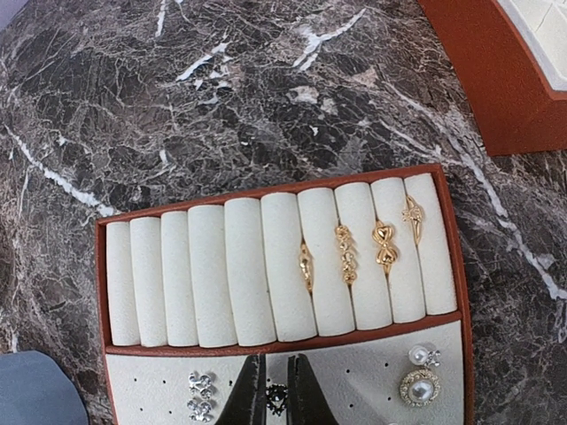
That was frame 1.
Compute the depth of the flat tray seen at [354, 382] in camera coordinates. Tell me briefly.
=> 9.6 cm.
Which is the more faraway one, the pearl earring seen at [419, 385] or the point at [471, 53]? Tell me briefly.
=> The point at [471, 53] is the more distant one.
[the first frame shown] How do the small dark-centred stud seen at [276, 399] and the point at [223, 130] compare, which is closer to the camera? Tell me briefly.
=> The nearer one is the small dark-centred stud seen at [276, 399].
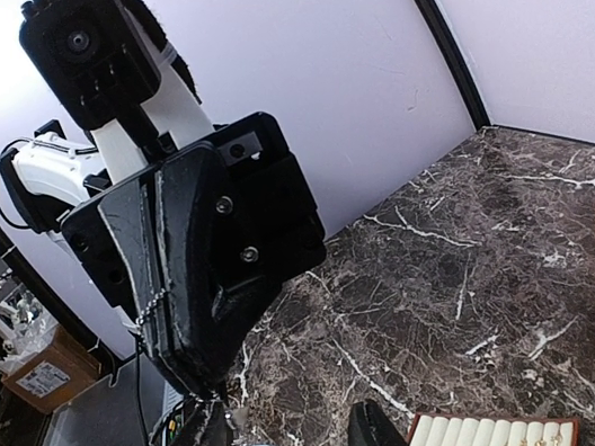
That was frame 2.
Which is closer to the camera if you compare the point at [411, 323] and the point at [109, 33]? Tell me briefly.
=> The point at [109, 33] is the nearer one.
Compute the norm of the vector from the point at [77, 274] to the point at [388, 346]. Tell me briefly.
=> I'd say 62.7 cm.
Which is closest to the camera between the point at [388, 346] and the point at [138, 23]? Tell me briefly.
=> The point at [138, 23] sits closer.
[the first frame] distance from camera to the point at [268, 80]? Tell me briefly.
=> It's 15.7 cm away.
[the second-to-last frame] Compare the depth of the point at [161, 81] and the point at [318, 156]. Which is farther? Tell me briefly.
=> My answer is the point at [161, 81].
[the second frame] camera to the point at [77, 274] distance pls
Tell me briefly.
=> About 71.0 cm from the camera.
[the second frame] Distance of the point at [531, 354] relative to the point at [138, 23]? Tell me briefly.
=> Roughly 41.5 cm in a straight line.
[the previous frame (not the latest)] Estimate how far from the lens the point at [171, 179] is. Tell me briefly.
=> 15.2 cm.
